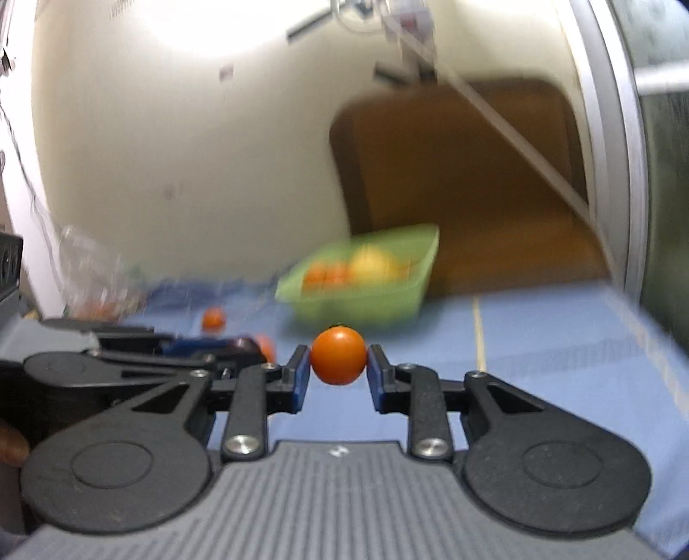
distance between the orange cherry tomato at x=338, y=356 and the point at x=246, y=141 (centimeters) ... 46.0
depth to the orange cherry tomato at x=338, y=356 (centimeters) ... 13.7
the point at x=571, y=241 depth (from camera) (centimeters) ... 35.9
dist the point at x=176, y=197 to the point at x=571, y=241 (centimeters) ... 67.7
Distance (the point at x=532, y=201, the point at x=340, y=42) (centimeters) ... 37.0
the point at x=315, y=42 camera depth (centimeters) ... 39.8
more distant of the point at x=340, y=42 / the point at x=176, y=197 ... point at x=176, y=197
